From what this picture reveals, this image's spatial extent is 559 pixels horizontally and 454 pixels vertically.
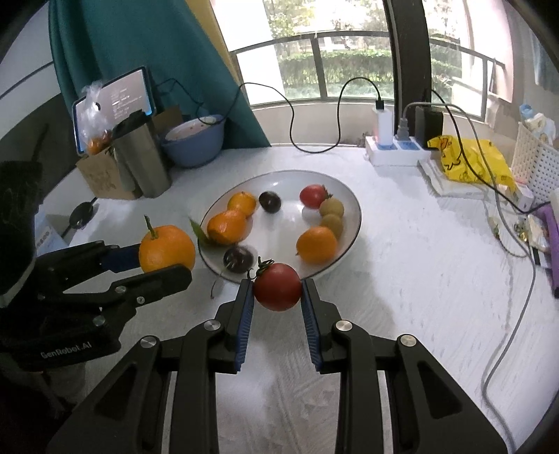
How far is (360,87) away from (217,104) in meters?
1.617

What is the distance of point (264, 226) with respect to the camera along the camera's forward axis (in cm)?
25.2

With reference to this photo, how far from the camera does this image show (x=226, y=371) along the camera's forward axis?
6.4 cm

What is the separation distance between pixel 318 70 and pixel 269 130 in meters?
0.742

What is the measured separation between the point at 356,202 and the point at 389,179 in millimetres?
113

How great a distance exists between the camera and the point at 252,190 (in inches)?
11.17

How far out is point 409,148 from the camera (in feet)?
0.919

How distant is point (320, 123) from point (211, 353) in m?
1.895

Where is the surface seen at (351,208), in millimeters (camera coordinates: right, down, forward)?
(78, -20, 215)

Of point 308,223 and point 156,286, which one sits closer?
point 156,286

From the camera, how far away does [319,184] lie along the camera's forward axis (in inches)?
9.69

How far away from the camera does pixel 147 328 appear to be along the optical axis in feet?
0.596

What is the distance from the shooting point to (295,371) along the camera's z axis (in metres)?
0.136

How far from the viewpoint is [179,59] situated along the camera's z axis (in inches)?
14.34

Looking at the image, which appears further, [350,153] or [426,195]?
[350,153]

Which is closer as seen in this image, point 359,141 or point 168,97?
point 168,97

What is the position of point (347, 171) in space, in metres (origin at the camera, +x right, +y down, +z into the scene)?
(0.110, -0.088, 0.314)

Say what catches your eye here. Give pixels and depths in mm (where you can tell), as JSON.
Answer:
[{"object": "yellow bag", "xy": [467, 161]}, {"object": "white basket", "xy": [537, 164]}, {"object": "power strip", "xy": [394, 150], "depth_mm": 285}, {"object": "steel cup", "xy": [143, 161], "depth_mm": 323}, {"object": "cardboard box", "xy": [101, 178], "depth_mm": 380}, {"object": "red tomato", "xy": [277, 287], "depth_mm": 110}]
